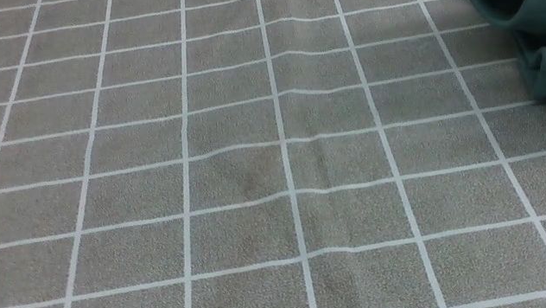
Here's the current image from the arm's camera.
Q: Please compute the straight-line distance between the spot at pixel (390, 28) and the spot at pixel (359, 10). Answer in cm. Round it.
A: 3
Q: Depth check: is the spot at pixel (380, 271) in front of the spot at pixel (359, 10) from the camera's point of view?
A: yes
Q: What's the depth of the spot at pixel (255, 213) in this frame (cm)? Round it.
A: 34
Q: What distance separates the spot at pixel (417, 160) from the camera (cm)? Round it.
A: 35
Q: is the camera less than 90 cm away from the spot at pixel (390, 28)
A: yes
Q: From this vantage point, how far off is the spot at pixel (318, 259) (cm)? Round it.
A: 31
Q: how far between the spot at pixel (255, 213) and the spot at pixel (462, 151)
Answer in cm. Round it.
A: 10
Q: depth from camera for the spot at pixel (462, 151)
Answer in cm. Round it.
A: 35
